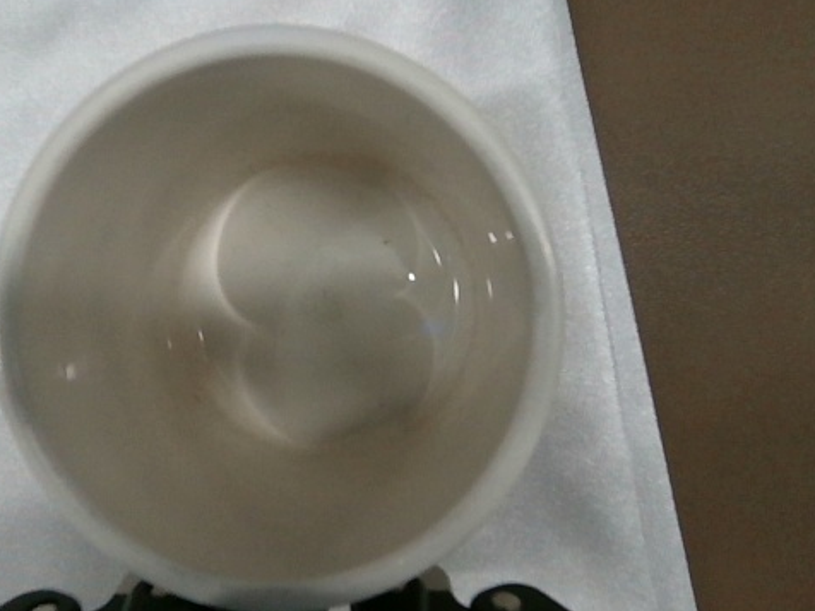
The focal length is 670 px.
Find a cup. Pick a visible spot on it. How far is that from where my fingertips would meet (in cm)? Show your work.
Where the fingertips would meet: pixel (294, 529), depth ≈ 16.4 cm
Cup: pixel (278, 295), depth ≈ 17.2 cm
Ahead = object depth − fingertip depth = 17.2 − 16.4 = 0.8 cm
Right of the fingertips ≈ -0.5 cm
Down from the fingertips ≈ -5.8 cm
Distance = √(ahead² + right² + down²) = √(0.8² + (-0.5)² + (-5.8)²) = 5.9 cm
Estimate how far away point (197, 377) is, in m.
0.168
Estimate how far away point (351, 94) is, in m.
0.133
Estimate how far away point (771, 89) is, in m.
0.183
